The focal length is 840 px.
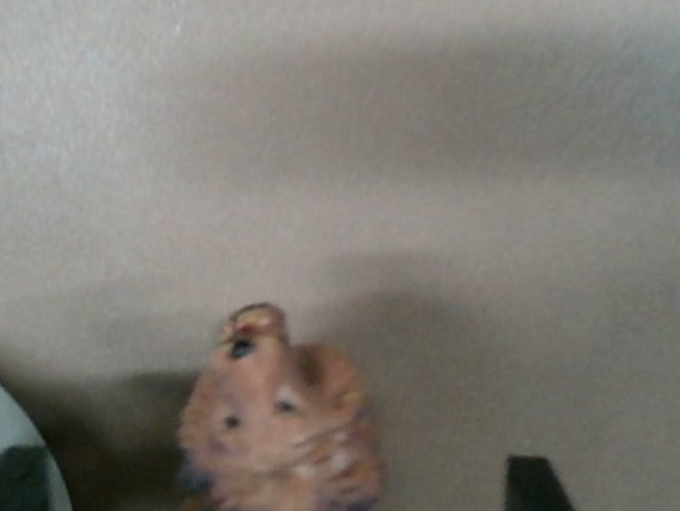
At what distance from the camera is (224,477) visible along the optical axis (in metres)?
0.121

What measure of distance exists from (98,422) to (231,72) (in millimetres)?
84

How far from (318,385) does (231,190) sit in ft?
0.226

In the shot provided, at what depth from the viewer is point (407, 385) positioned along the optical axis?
7.60 inches

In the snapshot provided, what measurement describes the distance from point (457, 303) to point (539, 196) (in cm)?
3.0

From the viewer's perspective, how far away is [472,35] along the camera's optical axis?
0.179 m

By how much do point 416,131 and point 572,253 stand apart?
44mm

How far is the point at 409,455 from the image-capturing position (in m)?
0.196

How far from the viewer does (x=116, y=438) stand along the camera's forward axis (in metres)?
0.193

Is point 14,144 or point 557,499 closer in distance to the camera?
point 557,499

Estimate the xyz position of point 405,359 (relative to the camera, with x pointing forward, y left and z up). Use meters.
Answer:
(0.192, -0.015, -0.023)

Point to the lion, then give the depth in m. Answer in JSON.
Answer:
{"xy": [270, 488], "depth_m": 0.119}

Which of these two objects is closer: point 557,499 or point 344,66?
point 557,499

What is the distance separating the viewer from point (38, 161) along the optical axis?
18.1 cm

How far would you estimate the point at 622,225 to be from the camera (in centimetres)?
18.8

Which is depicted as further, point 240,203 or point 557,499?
point 240,203

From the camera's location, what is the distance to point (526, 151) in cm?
18.4

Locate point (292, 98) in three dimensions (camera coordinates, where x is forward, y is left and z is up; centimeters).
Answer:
(18.0, 1.0, 3.4)
